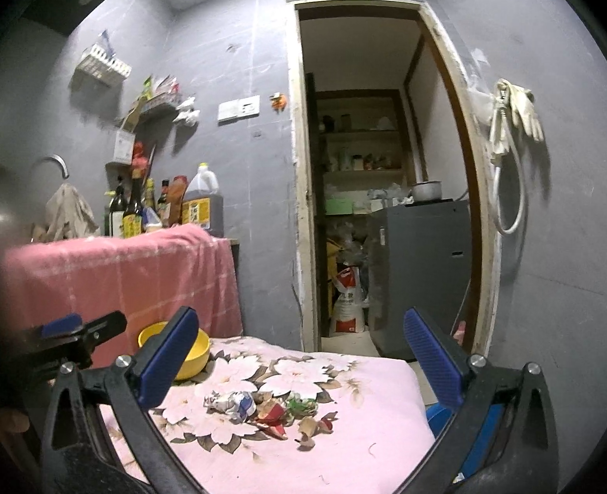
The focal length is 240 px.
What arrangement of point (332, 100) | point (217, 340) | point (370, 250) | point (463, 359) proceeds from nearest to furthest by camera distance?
point (463, 359), point (217, 340), point (370, 250), point (332, 100)

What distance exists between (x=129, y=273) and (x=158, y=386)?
1.186 feet

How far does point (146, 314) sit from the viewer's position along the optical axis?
37.1 cm

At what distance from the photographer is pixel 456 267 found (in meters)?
1.062

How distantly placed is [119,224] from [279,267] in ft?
1.974

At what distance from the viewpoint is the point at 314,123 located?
1.604 m

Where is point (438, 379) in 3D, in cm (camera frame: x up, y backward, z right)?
(-5.0, -6.9, 5.1)

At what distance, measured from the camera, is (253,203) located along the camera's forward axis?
2.643ft

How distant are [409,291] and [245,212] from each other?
854 millimetres

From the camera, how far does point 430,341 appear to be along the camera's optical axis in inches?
3.18

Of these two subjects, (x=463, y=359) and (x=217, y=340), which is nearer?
(x=463, y=359)

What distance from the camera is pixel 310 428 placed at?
0.730ft

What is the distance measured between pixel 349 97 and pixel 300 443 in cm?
240.7

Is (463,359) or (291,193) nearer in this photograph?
(463,359)

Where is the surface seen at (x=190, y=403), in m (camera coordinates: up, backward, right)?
(-0.242, -0.279, -0.172)

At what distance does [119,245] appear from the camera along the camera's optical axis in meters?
0.313

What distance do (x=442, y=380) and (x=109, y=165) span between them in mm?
1124

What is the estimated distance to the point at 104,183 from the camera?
0.685 m

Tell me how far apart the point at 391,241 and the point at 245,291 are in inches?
27.77

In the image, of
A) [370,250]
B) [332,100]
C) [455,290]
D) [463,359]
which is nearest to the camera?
[463,359]

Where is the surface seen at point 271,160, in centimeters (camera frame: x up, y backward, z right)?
(30.0, -79.0, -10.9)

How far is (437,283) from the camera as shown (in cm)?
107.5

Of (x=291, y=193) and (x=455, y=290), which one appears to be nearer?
(x=291, y=193)
